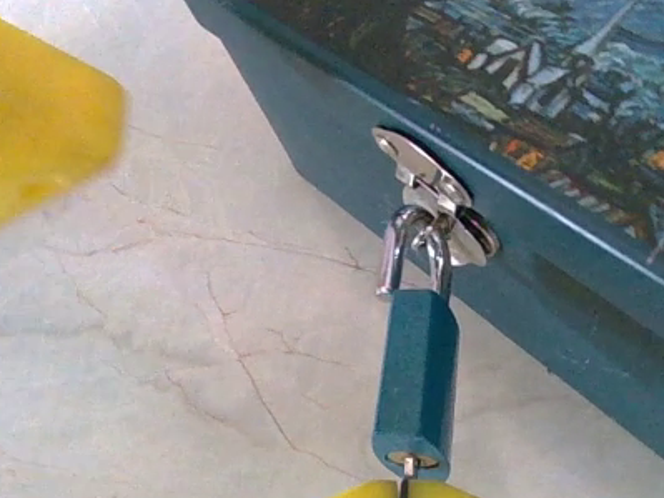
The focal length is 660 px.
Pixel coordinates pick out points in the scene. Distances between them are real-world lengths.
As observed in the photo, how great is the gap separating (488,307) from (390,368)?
56 millimetres

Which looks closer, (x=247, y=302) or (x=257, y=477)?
(x=257, y=477)

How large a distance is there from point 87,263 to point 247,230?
54 millimetres

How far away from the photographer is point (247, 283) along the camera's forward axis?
188mm

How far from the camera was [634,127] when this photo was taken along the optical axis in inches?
3.45

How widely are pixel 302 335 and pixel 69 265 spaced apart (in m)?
0.086

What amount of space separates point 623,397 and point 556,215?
0.054m

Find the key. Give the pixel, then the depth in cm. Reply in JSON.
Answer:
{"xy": [405, 483], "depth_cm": 8.7}

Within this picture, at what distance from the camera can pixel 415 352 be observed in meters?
0.099

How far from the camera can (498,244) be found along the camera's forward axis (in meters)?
0.110

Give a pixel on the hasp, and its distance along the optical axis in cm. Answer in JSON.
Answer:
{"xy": [431, 187], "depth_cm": 10.9}

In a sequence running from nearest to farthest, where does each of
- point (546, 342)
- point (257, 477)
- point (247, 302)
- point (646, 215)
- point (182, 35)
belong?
point (646, 215) < point (546, 342) < point (257, 477) < point (247, 302) < point (182, 35)

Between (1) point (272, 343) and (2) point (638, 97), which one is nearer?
(2) point (638, 97)

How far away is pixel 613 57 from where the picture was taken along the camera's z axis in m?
0.095

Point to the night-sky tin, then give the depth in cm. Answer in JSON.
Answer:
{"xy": [651, 87], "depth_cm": 9.0}

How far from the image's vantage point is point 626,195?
0.083 m

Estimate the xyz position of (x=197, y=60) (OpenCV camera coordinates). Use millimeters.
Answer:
(-49, -69, 248)

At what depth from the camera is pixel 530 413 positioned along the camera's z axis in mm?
145

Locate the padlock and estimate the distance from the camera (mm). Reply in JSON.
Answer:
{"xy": [418, 378], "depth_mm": 96}

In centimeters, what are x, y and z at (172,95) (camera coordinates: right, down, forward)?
(-5.7, -5.5, 24.2)

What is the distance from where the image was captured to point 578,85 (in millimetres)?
94
